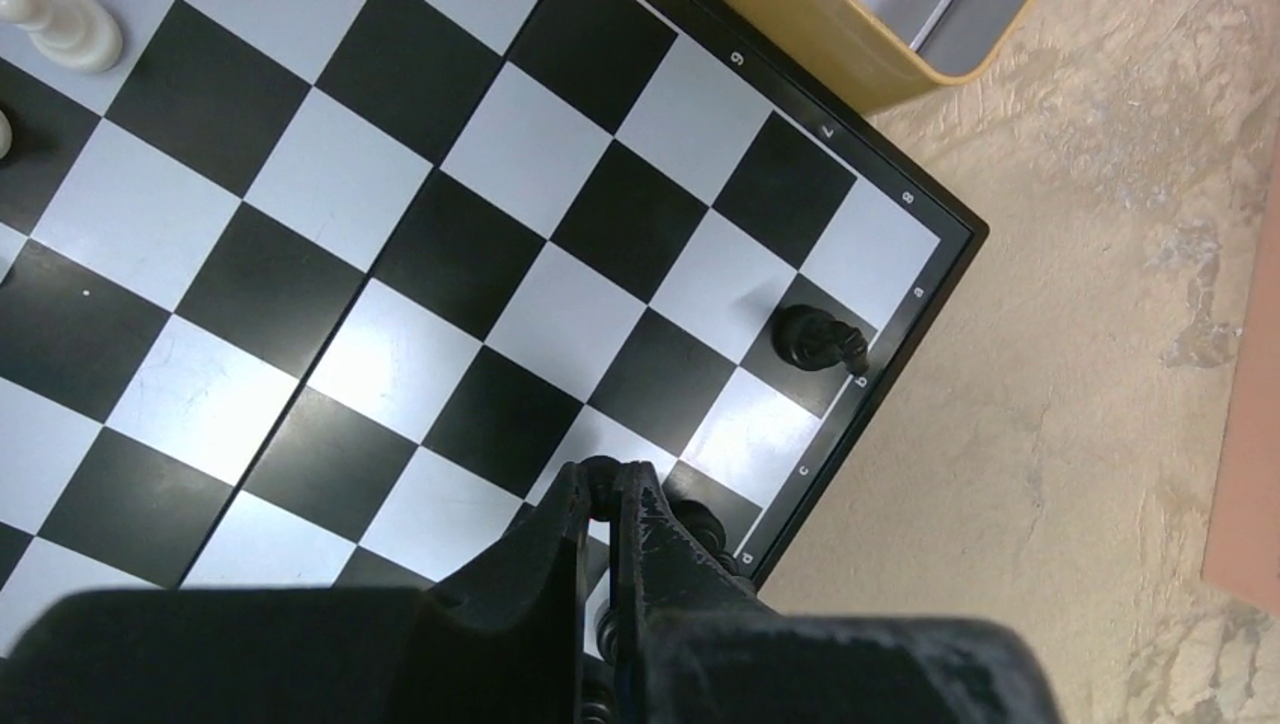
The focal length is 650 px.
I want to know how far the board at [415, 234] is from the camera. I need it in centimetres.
16.1 cm

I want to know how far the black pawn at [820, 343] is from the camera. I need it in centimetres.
18.1 cm

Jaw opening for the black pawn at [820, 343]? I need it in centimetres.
1.7 cm

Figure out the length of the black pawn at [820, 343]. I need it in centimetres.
2.7 cm

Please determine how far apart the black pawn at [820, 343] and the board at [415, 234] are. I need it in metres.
0.111 m

